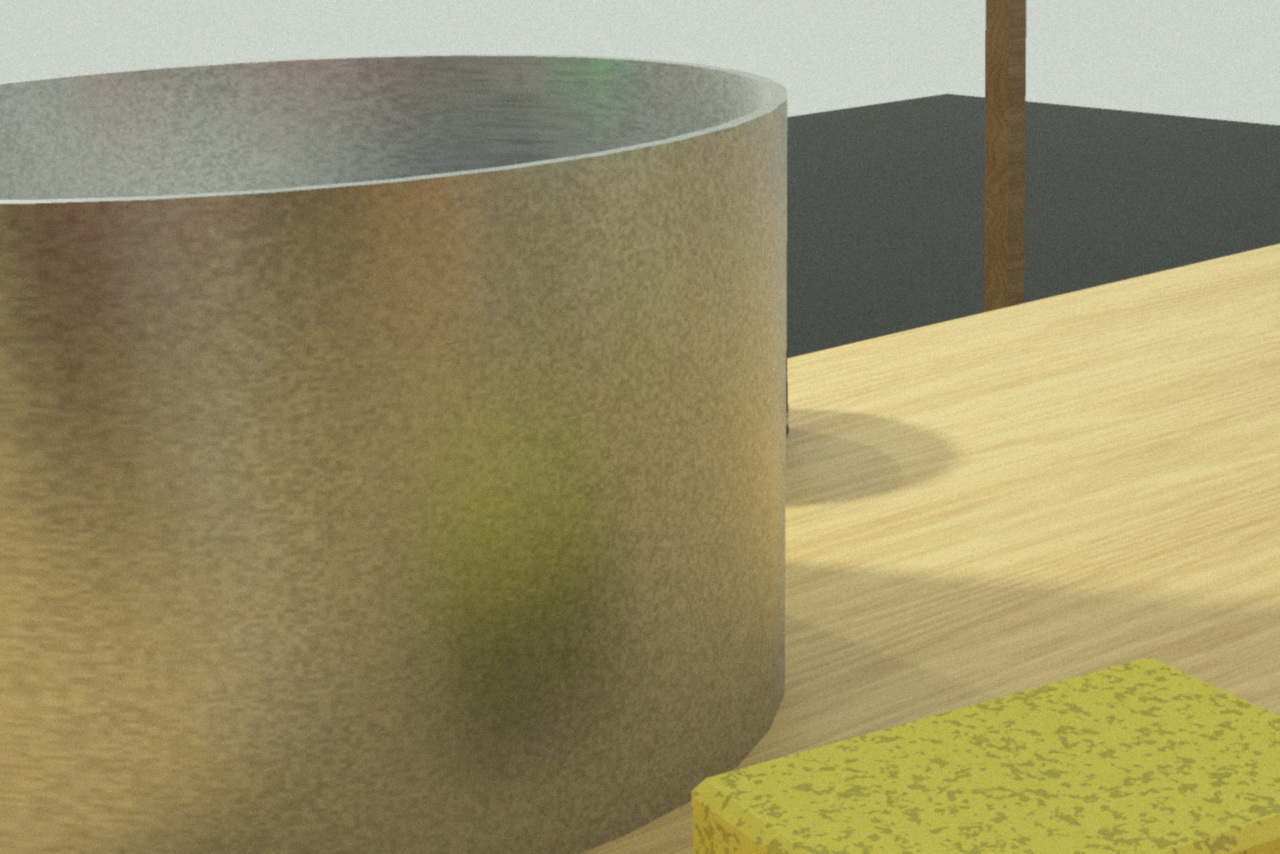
Q1. Give me the depth of pixel (x=788, y=327).
A. 356.7 centimeters
B. 711.8 centimeters
A1. A.

Q2. Please compare pixel (x=463, y=720) and pixel (x=124, y=166) and say which is nearer to the camera.
A. pixel (x=124, y=166)
B. pixel (x=463, y=720)
A2. B.

Q3. Checking: how far is pixel (x=62, y=585) from my camera right now?
A. 5.8 centimeters
B. 31.8 centimeters
C. 10.2 centimeters
D. 18.0 centimeters
A3. B.

